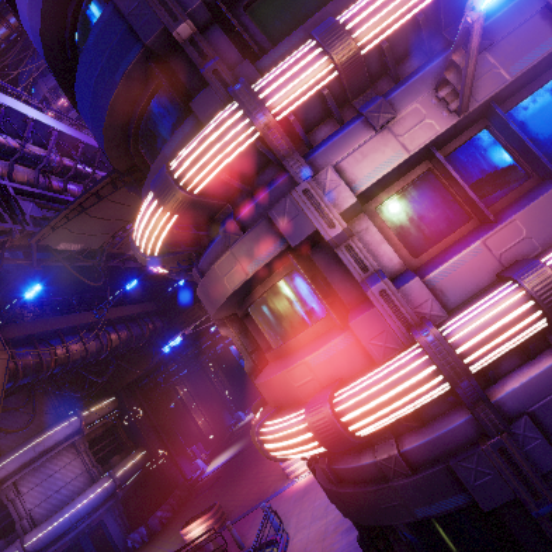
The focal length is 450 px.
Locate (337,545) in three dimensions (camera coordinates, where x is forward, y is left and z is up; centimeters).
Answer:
(1416, -174, -772)

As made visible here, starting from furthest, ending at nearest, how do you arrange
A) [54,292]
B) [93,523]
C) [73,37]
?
1. [54,292]
2. [93,523]
3. [73,37]

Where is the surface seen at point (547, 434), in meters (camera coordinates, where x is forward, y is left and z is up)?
(7.04, -3.91, -2.25)

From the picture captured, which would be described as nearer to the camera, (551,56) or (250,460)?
(551,56)

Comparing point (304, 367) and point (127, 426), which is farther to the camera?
point (127, 426)

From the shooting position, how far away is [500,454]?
6915mm

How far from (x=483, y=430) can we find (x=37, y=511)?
3051cm

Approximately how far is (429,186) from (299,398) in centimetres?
443

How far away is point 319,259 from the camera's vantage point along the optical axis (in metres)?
7.89

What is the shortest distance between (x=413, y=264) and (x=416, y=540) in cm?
521

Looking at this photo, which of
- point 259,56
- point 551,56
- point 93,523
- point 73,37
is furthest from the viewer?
point 93,523

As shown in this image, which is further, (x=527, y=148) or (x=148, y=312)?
(x=148, y=312)

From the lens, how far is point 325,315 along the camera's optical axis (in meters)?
8.43

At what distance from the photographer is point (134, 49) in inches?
320

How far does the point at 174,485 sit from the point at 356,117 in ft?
115

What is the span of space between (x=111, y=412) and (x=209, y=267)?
3079 centimetres

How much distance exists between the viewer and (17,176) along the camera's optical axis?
1785 centimetres

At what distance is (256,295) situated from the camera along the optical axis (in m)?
9.00

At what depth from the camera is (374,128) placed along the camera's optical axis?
733 centimetres

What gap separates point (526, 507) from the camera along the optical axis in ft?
22.5

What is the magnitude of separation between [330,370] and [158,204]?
164 inches

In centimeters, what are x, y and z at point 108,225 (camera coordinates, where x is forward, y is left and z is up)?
(1639, 627, 194)

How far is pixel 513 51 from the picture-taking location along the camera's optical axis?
6957mm
